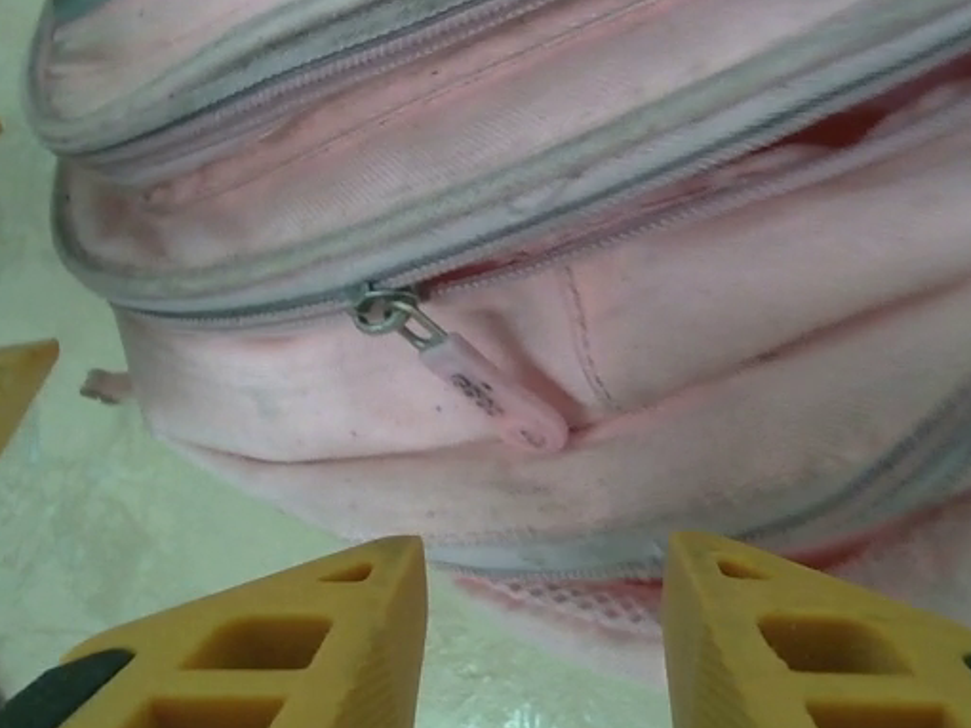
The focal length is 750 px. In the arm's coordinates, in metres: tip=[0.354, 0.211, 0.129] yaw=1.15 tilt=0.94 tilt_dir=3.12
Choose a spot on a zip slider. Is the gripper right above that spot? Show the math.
Zip slider: at (539, 435)
Spot straight below the gripper: (762, 590)
Error right in the image ≈ -0.018 m
Error up in the image ≈ 0.026 m
Image right, in the arm's axes = (cos(yaw), sin(yaw)) = (cos(1.15), sin(1.15)) = (0.408, 0.913)
Image up, in the arm's axes = (-sin(yaw), cos(yaw)) = (-0.913, 0.408)
Move = error right × image right + error up × image up = -0.018 × (0.408, 0.913) + 0.026 × (-0.913, 0.408) = (-0.031, -0.006) m
Goal = tip + move = (0.354, 0.211) + (-0.031, -0.006) = (0.323, 0.205) m
Distance to move = √((-0.031)² + (-0.006)²) = 0.032 m
Lined up (within 0.02 m)? 0.032 ≥ 0.02, so no
